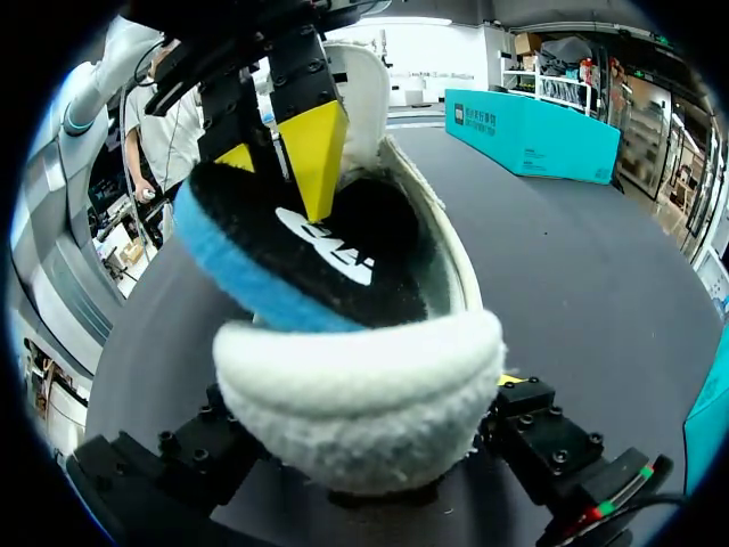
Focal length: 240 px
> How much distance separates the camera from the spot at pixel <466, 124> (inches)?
17.4 in
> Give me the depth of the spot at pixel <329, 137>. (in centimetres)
6.2 cm
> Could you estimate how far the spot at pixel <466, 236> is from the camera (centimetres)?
21.9 cm
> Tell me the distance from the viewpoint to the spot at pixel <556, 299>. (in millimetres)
154 mm
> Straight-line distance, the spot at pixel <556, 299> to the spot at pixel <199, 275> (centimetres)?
36.4 cm
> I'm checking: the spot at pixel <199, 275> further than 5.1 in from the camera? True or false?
true
